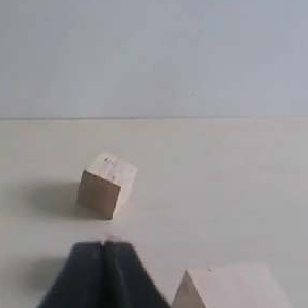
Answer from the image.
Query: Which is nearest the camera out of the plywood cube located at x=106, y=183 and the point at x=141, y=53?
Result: I'd say the plywood cube located at x=106, y=183.
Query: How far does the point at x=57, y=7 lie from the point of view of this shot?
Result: It's about 641mm away.
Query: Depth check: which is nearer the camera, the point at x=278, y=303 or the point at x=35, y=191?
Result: The point at x=278, y=303 is the nearer one.
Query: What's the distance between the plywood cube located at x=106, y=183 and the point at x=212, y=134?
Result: They're about 288mm apart.
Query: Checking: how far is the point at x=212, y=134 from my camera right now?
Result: Roughly 823mm.
